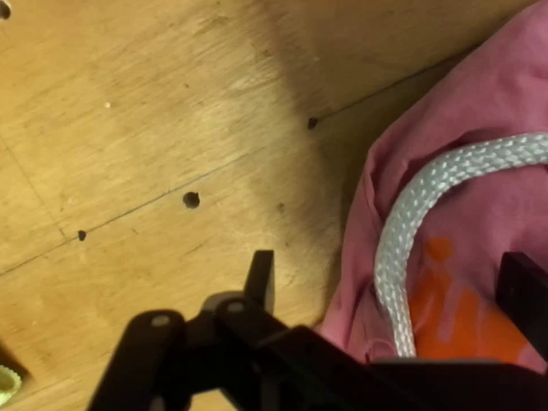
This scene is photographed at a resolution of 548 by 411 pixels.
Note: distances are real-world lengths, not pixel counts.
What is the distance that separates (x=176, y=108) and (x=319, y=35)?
8.1cm

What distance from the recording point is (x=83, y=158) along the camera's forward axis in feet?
0.777

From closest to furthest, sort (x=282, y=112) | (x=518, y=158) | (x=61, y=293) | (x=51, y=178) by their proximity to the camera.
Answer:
(x=518, y=158), (x=282, y=112), (x=51, y=178), (x=61, y=293)

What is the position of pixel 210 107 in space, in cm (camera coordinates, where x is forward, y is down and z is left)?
(21.6, -5.0, 3.2)

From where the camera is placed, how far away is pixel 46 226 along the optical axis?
0.829 feet

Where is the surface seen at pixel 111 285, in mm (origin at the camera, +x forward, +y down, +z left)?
(256, 47, 95)

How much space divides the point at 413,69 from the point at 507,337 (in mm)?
123

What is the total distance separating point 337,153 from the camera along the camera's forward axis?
0.210 m

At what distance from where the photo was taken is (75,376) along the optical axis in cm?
27.9

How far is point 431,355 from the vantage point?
0.564 ft

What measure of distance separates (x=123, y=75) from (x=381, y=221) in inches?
5.83

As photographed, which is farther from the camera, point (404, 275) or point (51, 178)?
point (51, 178)

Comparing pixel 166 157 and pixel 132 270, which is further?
pixel 132 270

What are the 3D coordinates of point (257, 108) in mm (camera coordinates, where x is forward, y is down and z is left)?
(211, -49, 8)

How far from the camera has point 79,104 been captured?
229 millimetres

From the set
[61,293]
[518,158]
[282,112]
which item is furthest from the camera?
[61,293]

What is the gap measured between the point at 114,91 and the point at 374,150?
13.7cm

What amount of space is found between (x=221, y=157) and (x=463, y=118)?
119mm

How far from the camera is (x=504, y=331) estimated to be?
6.09 inches

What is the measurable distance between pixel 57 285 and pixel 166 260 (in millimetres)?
73

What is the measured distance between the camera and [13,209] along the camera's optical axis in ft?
0.832

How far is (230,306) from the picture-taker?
11.5 centimetres

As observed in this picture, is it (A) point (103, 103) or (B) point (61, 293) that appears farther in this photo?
(B) point (61, 293)
